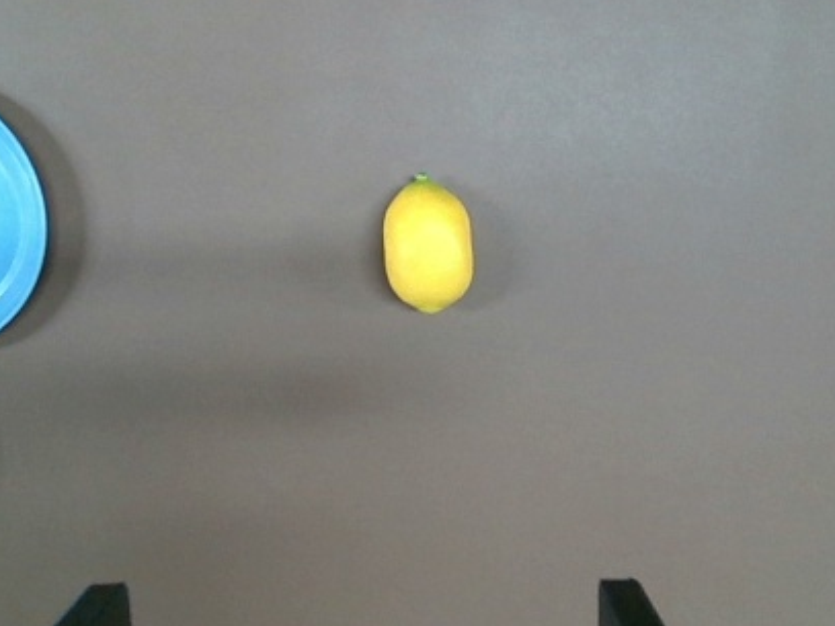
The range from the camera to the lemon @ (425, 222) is 51.6 centimeters.
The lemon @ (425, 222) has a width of 5.7 centimeters.
